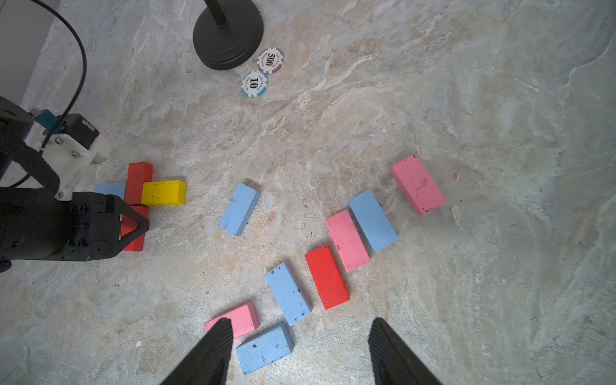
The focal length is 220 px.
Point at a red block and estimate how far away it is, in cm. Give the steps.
Pixel: (323, 269)
Edge pixels: (314, 282), (339, 272)
Span in pixels = sqrt((339 - 314)^2 + (282 - 272)^2) = 27 px
Actual span: about 2.9 cm
Distance = focal length * actual span / span in pixels = 220 * 2.9 / 27 = 23.6 cm
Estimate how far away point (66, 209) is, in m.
0.224
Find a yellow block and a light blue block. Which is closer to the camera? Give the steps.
Yellow block: at (161, 193), depth: about 30.6 cm
Light blue block: at (261, 350), depth: about 24.3 cm
Compare the depths: 24.3 < 30.6
Closer: light blue block
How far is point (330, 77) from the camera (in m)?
0.298
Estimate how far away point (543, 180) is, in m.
0.226
